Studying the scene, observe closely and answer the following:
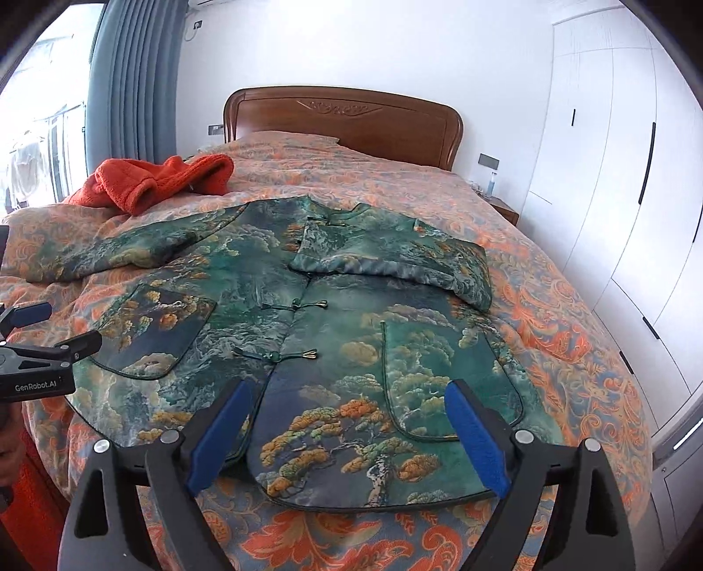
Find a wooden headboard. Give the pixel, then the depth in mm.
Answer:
(343, 119), 1660 mm

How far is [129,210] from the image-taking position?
0.538 meters

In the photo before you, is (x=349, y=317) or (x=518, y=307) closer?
(x=349, y=317)

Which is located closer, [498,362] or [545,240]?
[498,362]

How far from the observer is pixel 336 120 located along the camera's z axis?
1.666 meters

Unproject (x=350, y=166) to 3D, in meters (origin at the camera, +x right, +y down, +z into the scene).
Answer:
(0.017, -0.664, 1.201)

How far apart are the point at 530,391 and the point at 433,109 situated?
2.072 metres

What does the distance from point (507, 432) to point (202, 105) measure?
9.078ft

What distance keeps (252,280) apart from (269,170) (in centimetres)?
81.5

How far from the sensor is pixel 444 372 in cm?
24.8

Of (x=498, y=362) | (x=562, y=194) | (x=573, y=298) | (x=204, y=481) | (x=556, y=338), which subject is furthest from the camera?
(x=562, y=194)

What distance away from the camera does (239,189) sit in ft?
2.504

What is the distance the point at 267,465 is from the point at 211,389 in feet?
0.268

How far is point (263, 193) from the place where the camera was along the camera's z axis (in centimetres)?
70.8

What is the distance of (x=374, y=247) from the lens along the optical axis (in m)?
0.438

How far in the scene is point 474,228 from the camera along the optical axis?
2.166 ft

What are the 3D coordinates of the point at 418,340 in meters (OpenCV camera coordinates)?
(0.075, 0.039, 0.277)

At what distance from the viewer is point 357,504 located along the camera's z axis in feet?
0.471
